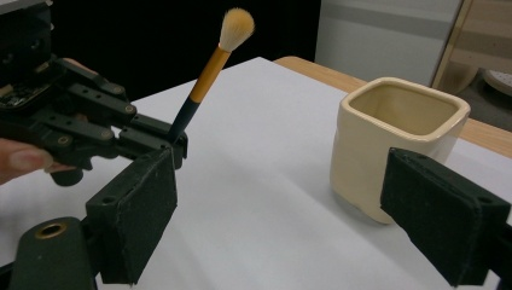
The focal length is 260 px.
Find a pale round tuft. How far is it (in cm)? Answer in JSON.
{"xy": [237, 30], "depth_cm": 10.4}
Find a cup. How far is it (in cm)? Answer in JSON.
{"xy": [397, 114], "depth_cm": 26.1}
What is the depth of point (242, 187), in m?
0.300
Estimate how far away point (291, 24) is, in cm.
140.3
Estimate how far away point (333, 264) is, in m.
0.223
